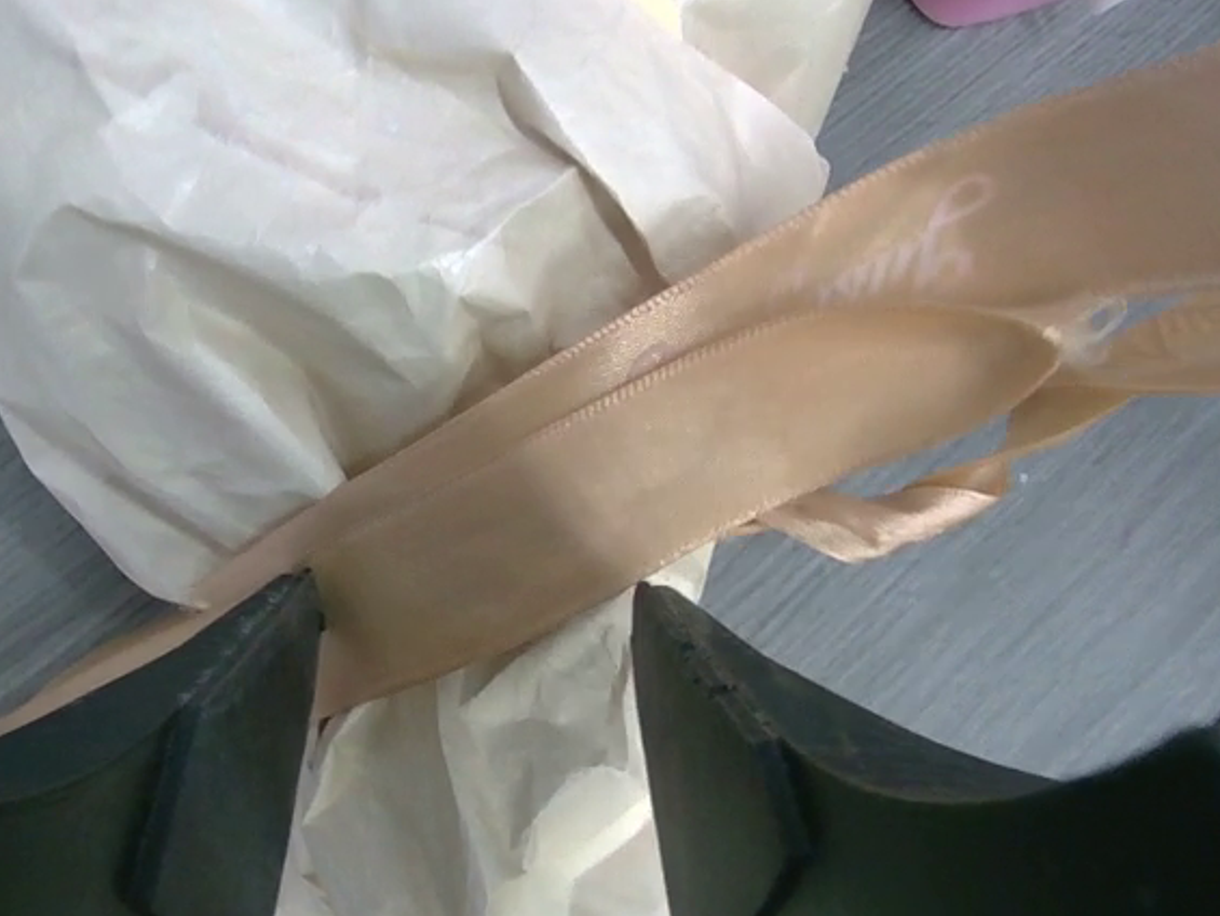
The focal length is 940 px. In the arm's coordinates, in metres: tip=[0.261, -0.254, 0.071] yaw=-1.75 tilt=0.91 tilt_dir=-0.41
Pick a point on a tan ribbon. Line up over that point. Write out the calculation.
Tan ribbon: pixel (903, 320)
Going straight down, the gripper lands at: (467, 600)
Gap right in the picture ≈ 0.042 m
Gap up in the picture ≈ 0.039 m
Picture right, in the arm's axes = (cos(yaw), sin(yaw)) = (cos(-1.75), sin(-1.75)) = (-0.178, -0.984)
Picture up, in the arm's axes = (-sin(yaw), cos(yaw)) = (0.984, -0.178)
Move = gap right × picture right + gap up × picture up = 0.042 × (-0.178, -0.984) + 0.039 × (0.984, -0.178) = (0.031, -0.048) m
Goal = tip + move = (0.261, -0.254) + (0.031, -0.048) = (0.292, -0.302) m
Length of the move = √(0.031² + (-0.048)²) = 0.057 m
Already lined up (within 0.02 m)? 0.057 ≥ 0.02, so no
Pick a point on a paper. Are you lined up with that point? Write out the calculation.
Paper: pixel (301, 186)
Going straight down, the gripper lands at: (467, 600)
Gap right in the picture ≈ -0.029 m
Gap up in the picture ≈ 0.058 m
Picture right, in the arm's axes = (cos(yaw), sin(yaw)) = (cos(-1.75), sin(-1.75)) = (-0.178, -0.984)
Picture up, in the arm's axes = (-sin(yaw), cos(yaw)) = (0.984, -0.178)
Move = gap right × picture right + gap up × picture up = -0.029 × (-0.178, -0.984) + 0.058 × (0.984, -0.178) = (0.062, 0.018) m
Goal = tip + move = (0.261, -0.254) + (0.062, 0.018) = (0.323, -0.236) m
Length of the move = √(0.062² + 0.018²) = 0.065 m
Lined up (within 0.02 m)? 0.065 ≥ 0.02, so no
